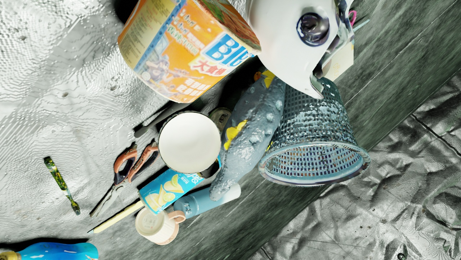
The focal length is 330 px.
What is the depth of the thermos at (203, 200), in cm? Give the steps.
Opposite edges: (173, 210), (238, 184)
Actual span across the line of sight ~ 20.5 cm
Span in the image = sqrt((238 - 173)**2 + (210 - 184)**2) = 70 px
Depth = focal length * actual span / span in the image = 330 * 20.5 / 70 = 96.6 cm
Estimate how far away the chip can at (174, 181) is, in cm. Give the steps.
Opposite edges: (146, 207), (218, 155)
Actual span across the line of sight ~ 20.2 cm
Span in the image = sqrt((218 - 146)**2 + (207 - 155)**2) = 89 px
Depth = focal length * actual span / span in the image = 330 * 20.2 / 89 = 74.9 cm
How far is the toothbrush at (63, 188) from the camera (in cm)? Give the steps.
Opposite edges: (45, 157), (79, 214)
Actual span across the line of sight ~ 11.4 cm
Span in the image = sqrt((79 - 45)**2 + (214 - 157)**2) = 66 px
Depth = focal length * actual span / span in the image = 330 * 11.4 / 66 = 57.0 cm
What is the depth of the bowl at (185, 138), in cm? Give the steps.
Opposite edges: (158, 142), (221, 142)
Actual span across the line of sight ~ 11.9 cm
Span in the image = 221 - 158 = 63 px
Depth = focal length * actual span / span in the image = 330 * 11.9 / 63 = 62.3 cm
